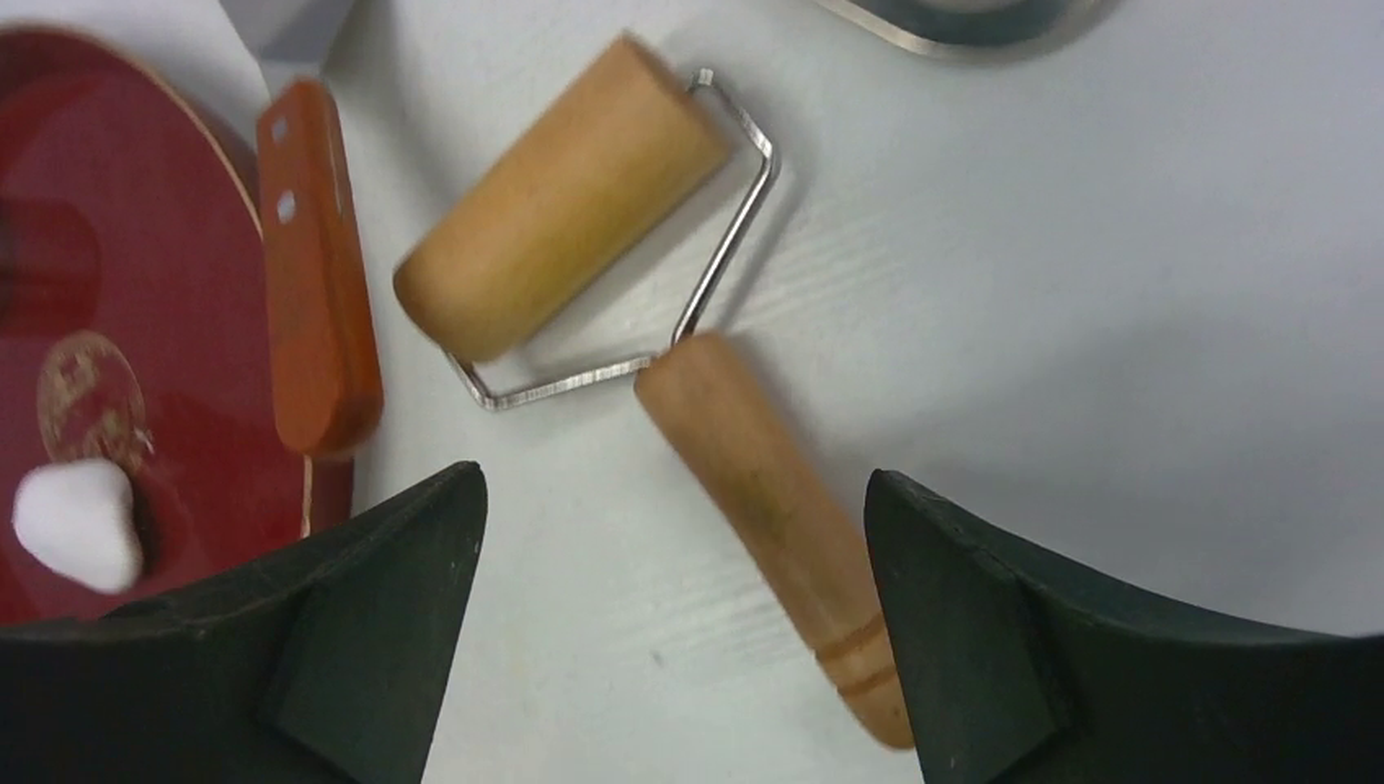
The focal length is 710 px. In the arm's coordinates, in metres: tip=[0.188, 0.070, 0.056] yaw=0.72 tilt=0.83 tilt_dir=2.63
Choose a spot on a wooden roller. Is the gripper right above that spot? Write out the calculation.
Wooden roller: at (699, 392)
Going straight down, the gripper lands at: (724, 446)
Error right in the image ~ -0.007 m
Error up in the image ~ 0.014 m
Image right, in the arm's axes = (cos(yaw), sin(yaw)) = (cos(0.72), sin(0.72)) = (0.752, 0.659)
Image up, in the arm's axes = (-sin(yaw), cos(yaw)) = (-0.659, 0.752)
Move = error right * image right + error up * image up = -0.007 * (0.752, 0.659) + 0.014 * (-0.659, 0.752) = (-0.014, 0.006) m
New position = tip + move = (0.188, 0.070) + (-0.014, 0.006) = (0.174, 0.076) m
Distance to move = sqrt((-0.014)**2 + 0.006**2) = 0.015 m
Lined up (within 0.02 m)? 0.015 < 0.02, so yes
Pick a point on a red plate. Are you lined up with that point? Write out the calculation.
Red plate: at (131, 252)
Going straight down, the gripper lands at: (724, 446)
Error right in the image ~ -0.257 m
Error up in the image ~ 0.059 m
Image right, in the arm's axes = (cos(yaw), sin(yaw)) = (cos(0.72), sin(0.72)) = (0.752, 0.659)
Image up, in the arm's axes = (-sin(yaw), cos(yaw)) = (-0.659, 0.752)
Move = error right * image right + error up * image up = -0.257 * (0.752, 0.659) + 0.059 * (-0.659, 0.752) = (-0.232, -0.125) m
New position = tip + move = (0.188, 0.070) + (-0.232, -0.125) = (-0.044, -0.055) m
Distance to move = sqrt((-0.232)**2 + (-0.125)**2) = 0.264 m
Lined up (within 0.02 m)? 0.264 >= 0.02, so no
